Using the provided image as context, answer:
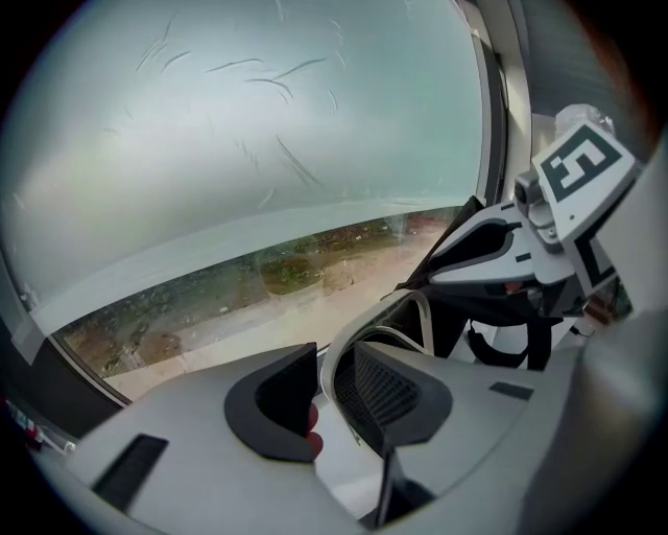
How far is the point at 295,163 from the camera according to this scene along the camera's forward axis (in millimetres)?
172

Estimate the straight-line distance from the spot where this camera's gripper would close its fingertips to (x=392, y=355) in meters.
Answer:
0.042

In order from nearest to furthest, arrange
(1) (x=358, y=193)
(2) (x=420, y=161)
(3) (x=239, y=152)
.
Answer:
(3) (x=239, y=152) < (1) (x=358, y=193) < (2) (x=420, y=161)

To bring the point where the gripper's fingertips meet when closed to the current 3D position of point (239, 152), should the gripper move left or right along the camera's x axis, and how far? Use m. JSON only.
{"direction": "left", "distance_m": 0.110}

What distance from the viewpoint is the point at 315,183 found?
7.80 inches

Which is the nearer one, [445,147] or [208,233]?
[208,233]

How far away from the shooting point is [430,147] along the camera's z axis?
30.4 cm

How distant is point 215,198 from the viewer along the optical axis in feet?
0.457

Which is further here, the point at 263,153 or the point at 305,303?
the point at 305,303

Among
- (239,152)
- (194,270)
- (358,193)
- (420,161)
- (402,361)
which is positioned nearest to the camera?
(402,361)

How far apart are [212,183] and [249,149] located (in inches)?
2.13

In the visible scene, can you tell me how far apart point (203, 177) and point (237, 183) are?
38 mm

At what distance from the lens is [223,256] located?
170mm

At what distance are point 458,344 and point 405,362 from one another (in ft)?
1.746

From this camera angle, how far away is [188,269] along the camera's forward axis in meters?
0.149

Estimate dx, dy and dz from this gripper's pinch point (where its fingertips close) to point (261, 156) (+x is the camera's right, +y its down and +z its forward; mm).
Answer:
(-91, -177, 36)

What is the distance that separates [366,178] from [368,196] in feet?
0.108

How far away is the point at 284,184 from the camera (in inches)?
6.93

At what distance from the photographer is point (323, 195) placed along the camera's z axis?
0.212 meters

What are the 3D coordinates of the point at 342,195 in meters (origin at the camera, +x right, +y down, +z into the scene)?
(0.012, -0.108, 0.231)

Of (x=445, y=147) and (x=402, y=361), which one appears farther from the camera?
(x=445, y=147)

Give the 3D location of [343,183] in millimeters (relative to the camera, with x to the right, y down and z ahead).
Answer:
(13, -125, 222)

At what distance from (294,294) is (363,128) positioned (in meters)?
0.414

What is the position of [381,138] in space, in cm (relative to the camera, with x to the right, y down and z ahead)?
(7.9, -21.9, 22.1)

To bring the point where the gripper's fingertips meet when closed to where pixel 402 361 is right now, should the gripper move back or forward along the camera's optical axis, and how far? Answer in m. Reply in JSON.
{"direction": "back", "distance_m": 0.042}

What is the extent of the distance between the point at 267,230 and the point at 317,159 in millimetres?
114

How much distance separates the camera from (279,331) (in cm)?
47.4
